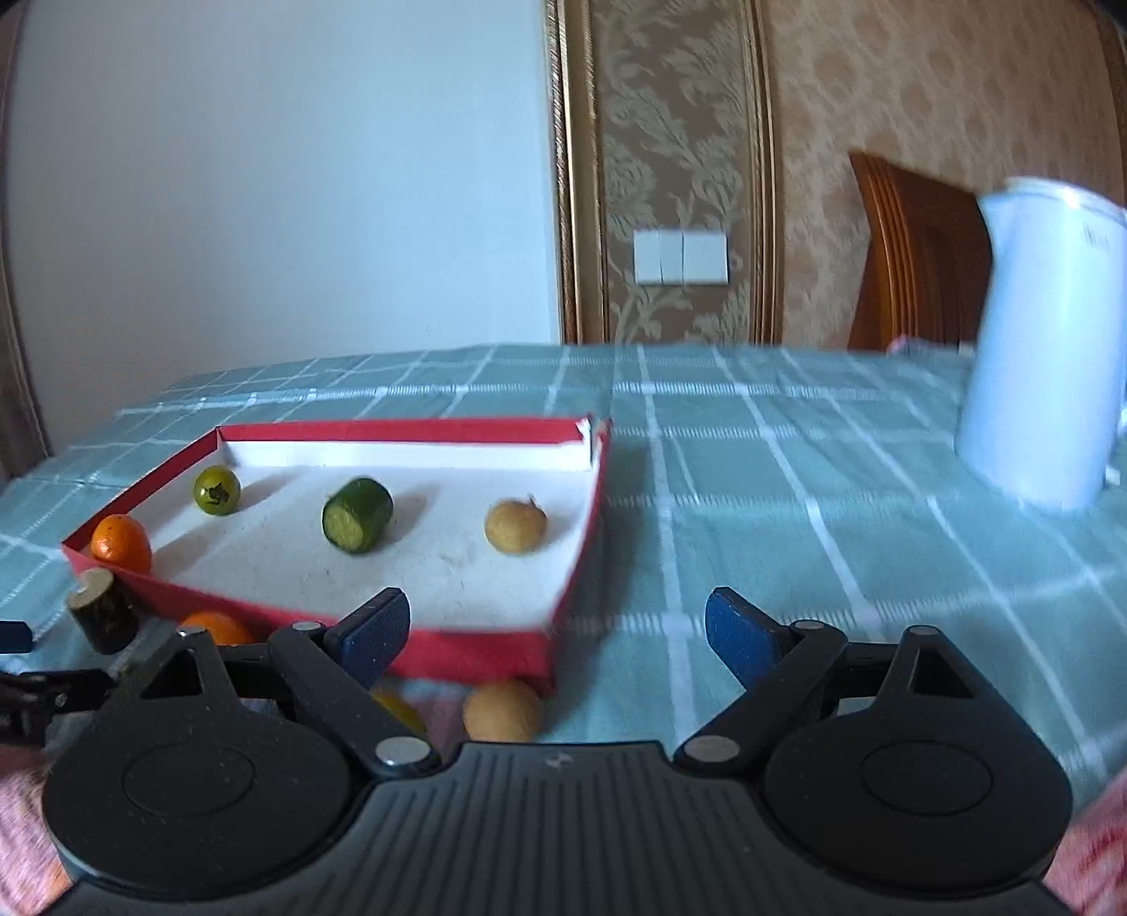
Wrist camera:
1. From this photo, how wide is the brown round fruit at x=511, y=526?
30 millimeters
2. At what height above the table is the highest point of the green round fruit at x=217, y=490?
31 millimeters
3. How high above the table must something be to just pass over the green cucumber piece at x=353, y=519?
31 millimeters
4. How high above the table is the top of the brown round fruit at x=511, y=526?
26 millimeters
